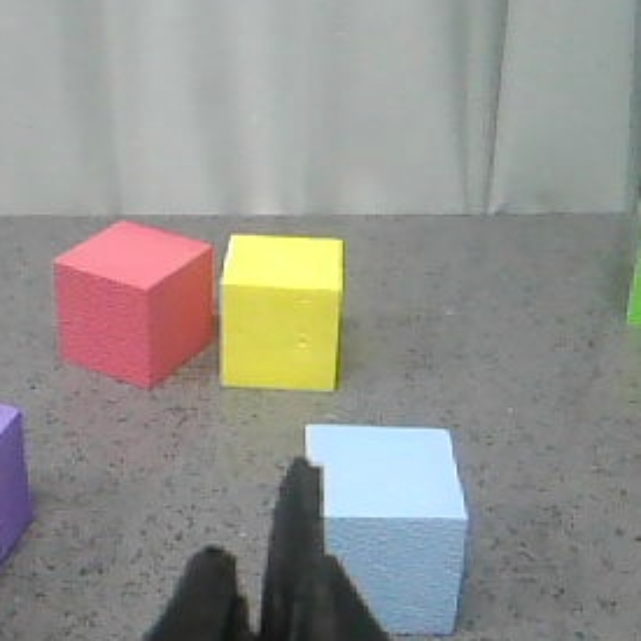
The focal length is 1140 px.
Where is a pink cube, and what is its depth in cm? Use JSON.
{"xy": [131, 285], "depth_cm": 56.8}
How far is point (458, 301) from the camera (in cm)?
69.1
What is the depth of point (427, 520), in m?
0.42
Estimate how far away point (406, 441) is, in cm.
46.1
